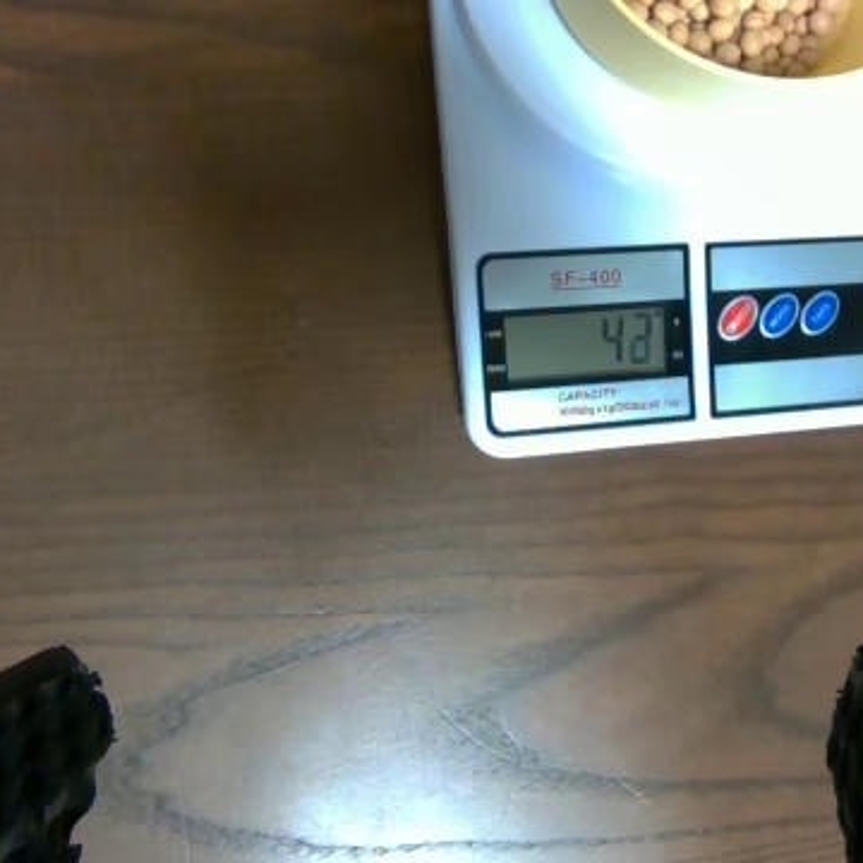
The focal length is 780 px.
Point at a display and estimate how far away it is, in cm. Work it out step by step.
Location: (602, 344)
Endpoints: (506, 350), (664, 339)
Size in the image = √((664 - 506)² + (350 - 339)²) = 158 px
Physical size ≈ 5.1 cm
Depth = focal length × physical size / size in the image = 780 × 5.1 / 158 = 25.2 cm
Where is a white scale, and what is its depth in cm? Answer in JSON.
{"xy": [682, 236], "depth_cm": 24.3}
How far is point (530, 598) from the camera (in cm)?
25.6
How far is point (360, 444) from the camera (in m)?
0.248
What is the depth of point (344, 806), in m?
0.244
